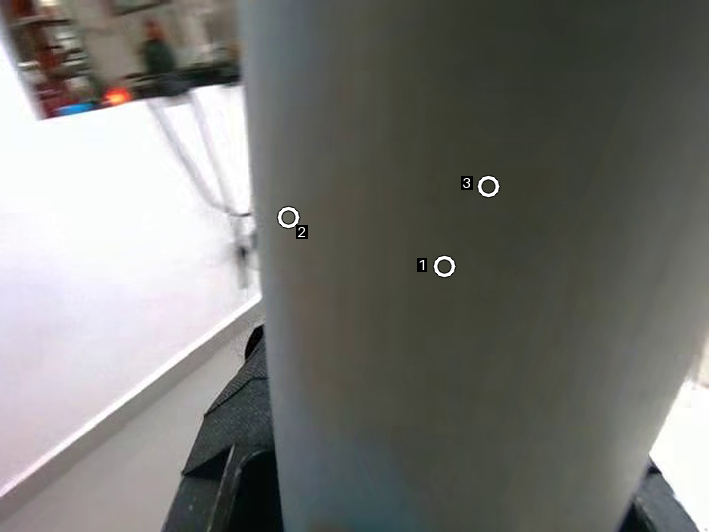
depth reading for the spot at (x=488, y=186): 42 millimetres
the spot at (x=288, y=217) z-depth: 50 millimetres
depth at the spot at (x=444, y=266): 45 millimetres
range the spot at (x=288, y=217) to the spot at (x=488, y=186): 22 millimetres
